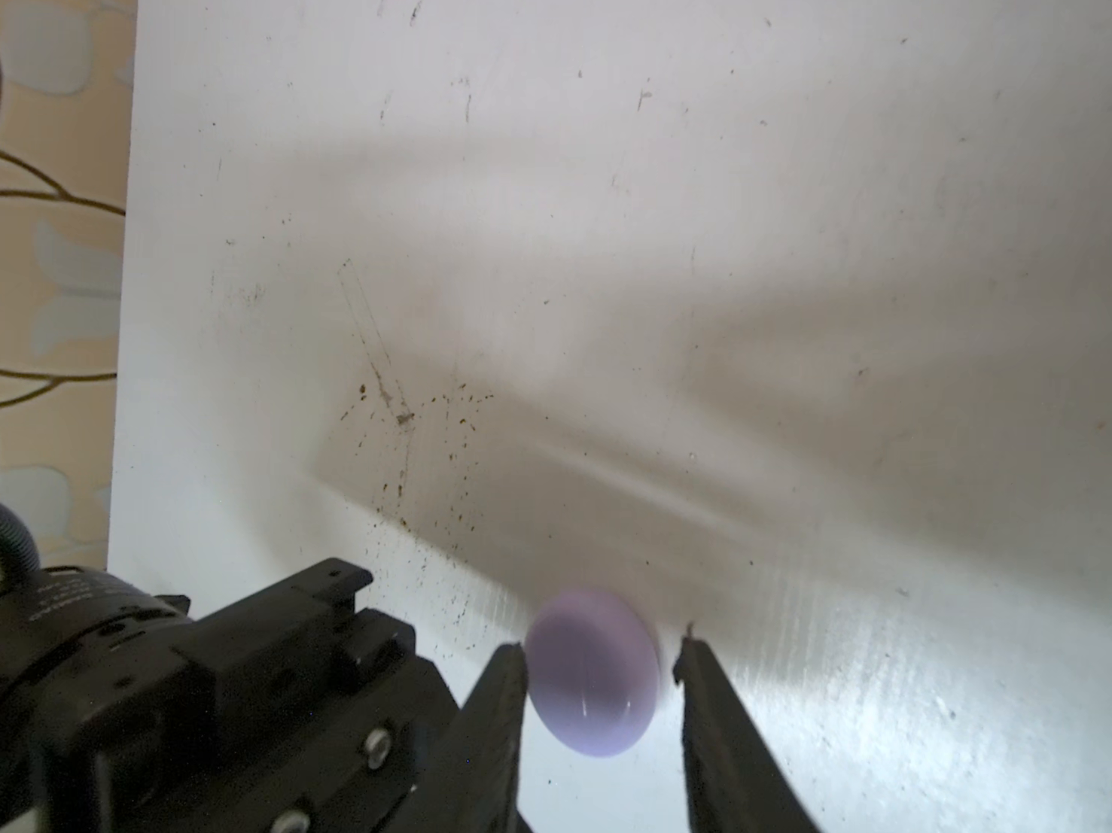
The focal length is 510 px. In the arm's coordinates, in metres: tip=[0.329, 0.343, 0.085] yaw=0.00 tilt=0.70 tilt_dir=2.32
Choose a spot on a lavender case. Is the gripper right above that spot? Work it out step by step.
Lavender case: at (592, 672)
Going straight down, the gripper lands at: (715, 559)
Error right in the image ≈ -0.035 m
Error up in the image ≈ -0.034 m
Image right, in the arm's axes = (cos(yaw), sin(yaw)) = (cos(0.00), sin(0.00)) = (1.000, 0.000)
Image up, in the arm's axes = (-sin(yaw), cos(yaw)) = (0.000, 1.000)
Move = error right × image right + error up × image up = -0.035 × (1.000, 0.000) + (-0.034) × (0.000, 1.000) = (-0.035, -0.034) m
New position = tip + move = (0.329, 0.343) + (-0.035, -0.034) = (0.294, 0.309) m
Length of the move = √((-0.035)² + (-0.034)²) = 0.049 m
Lined up (within 0.02 m)? 0.049 ≥ 0.02, so no
